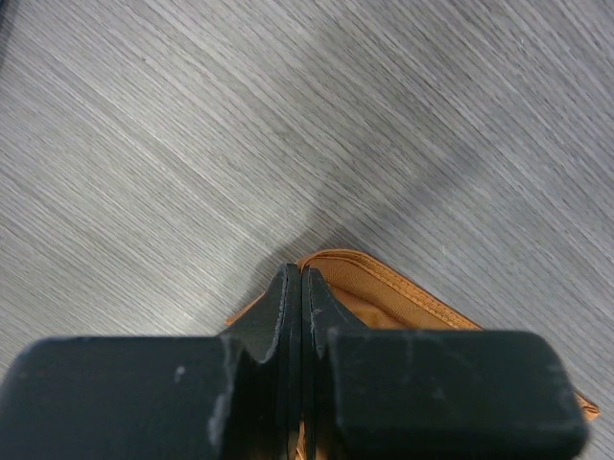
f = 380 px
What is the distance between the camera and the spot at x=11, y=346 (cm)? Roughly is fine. 24 centimeters
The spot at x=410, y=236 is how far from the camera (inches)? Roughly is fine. 7 inches
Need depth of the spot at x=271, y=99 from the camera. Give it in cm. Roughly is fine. 16 centimeters
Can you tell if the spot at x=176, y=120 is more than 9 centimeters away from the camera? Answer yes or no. Yes
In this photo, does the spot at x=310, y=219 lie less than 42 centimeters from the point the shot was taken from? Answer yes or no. Yes
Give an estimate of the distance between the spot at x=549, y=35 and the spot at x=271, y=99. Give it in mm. 105 millimeters
